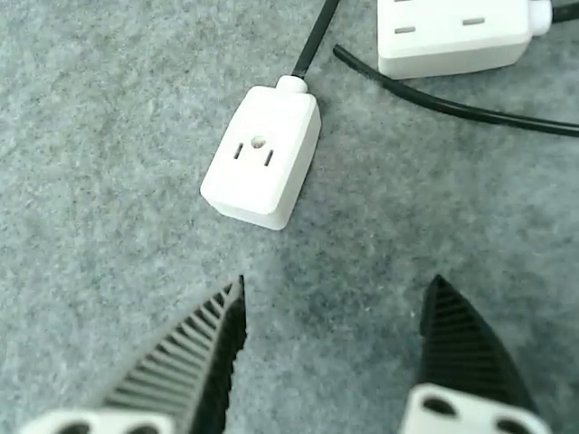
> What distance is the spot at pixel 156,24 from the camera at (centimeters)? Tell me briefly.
The camera is separated from the spot at pixel 156,24 by 19.4 cm.
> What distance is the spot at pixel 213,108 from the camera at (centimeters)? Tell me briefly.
The camera is separated from the spot at pixel 213,108 by 17.5 cm.
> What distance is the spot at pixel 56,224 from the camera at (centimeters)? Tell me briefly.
The camera is separated from the spot at pixel 56,224 by 17.9 cm.
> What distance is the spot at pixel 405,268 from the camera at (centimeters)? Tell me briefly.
The camera is separated from the spot at pixel 405,268 by 14.2 cm.
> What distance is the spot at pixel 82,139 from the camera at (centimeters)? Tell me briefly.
The camera is separated from the spot at pixel 82,139 by 18.7 cm.
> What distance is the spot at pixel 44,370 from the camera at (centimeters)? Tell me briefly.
The camera is separated from the spot at pixel 44,370 by 16.3 cm.
